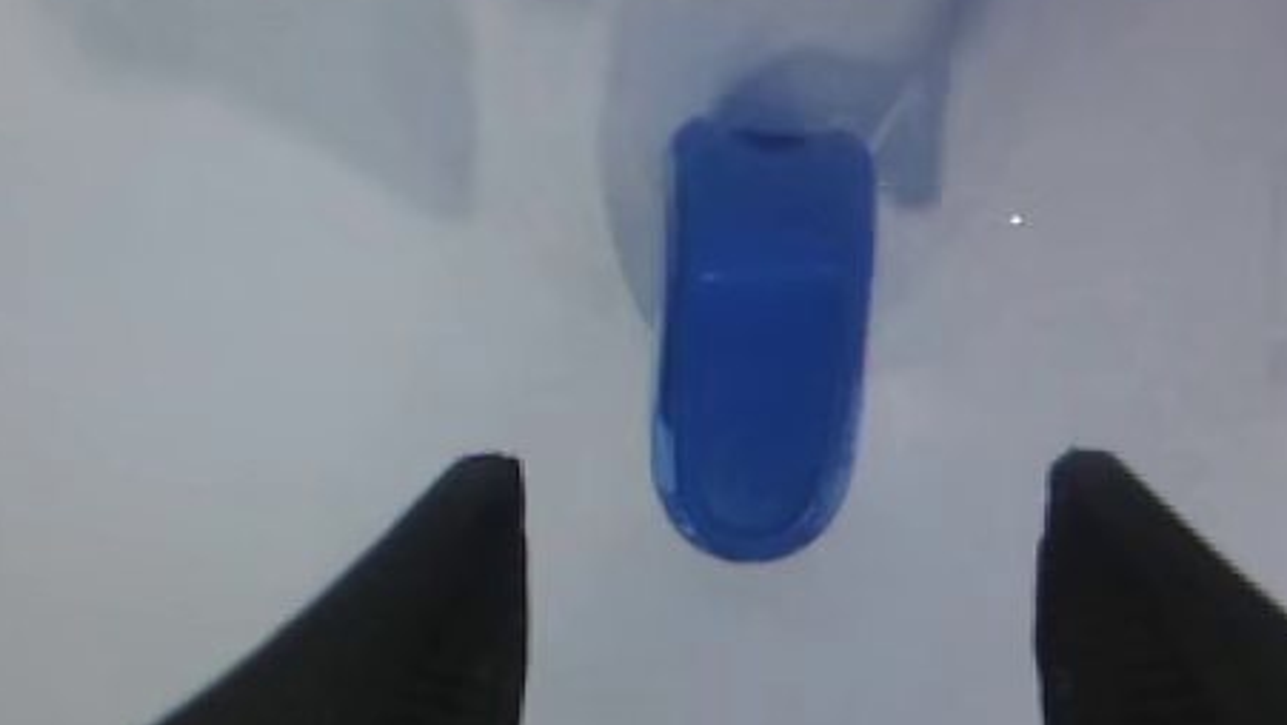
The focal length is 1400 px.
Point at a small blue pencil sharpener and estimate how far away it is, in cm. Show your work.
Position in the image: (769, 275)
Endpoints: (751, 556), (776, 135)
Span in pixels = sqrt((776 - 751)^2 + (556 - 135)^2) = 422 px
Actual span: about 4.0 cm
Distance from the camera = focal length * actual span / span in pixels = 1400 * 4.0 / 422 = 13.3 cm
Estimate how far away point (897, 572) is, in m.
0.175
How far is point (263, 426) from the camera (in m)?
0.163
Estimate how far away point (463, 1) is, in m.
0.145
